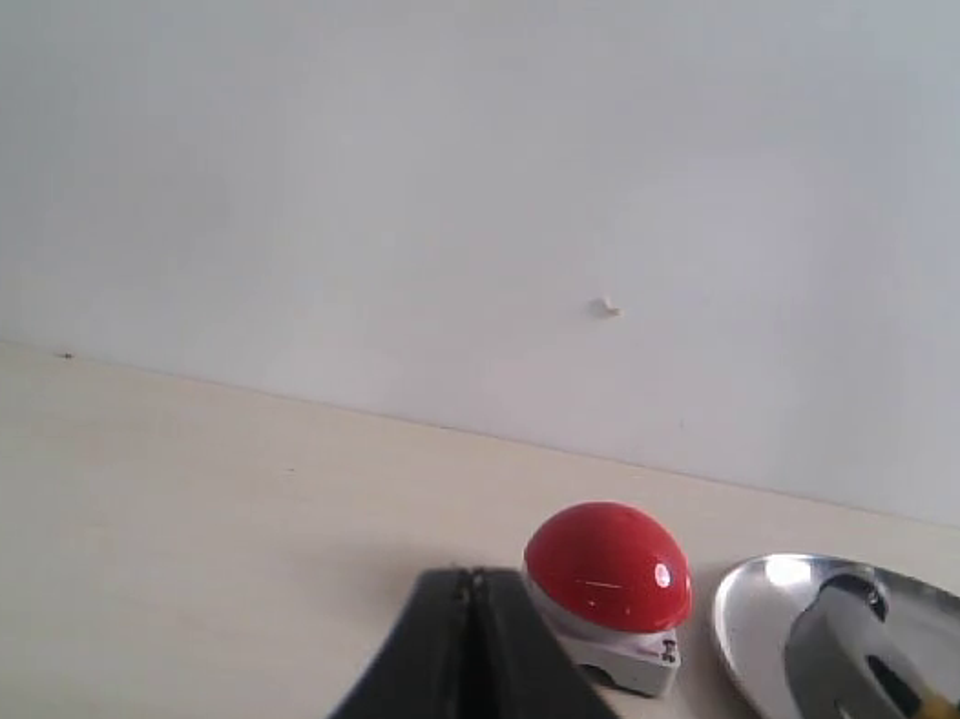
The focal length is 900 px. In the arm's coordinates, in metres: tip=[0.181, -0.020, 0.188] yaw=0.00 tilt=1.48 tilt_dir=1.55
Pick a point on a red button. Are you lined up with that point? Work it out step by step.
Red button: pixel (608, 566)
Spot straight below the gripper: below the picture
Gap right in the picture ~ 0.110 m
Gap up in the picture ~ 0.270 m
Picture right, in the arm's axes = (cos(yaw), sin(yaw)) = (cos(0.00), sin(0.00)) = (1.000, 0.000)
Picture up, in the arm's axes = (-sin(yaw), cos(yaw)) = (0.000, 1.000)
Move = gap right * picture right + gap up * picture up = 0.110 * (1.000, 0.000) + 0.270 * (0.000, 1.000) = (0.110, 0.270) m
Goal = tip + move = (0.181, -0.020) + (0.110, 0.270) = (0.291, 0.250) m
Distance to move = sqrt(0.110**2 + 0.270**2) = 0.292 m
Lined up (within 0.02 m)? 0.292 >= 0.02, so no
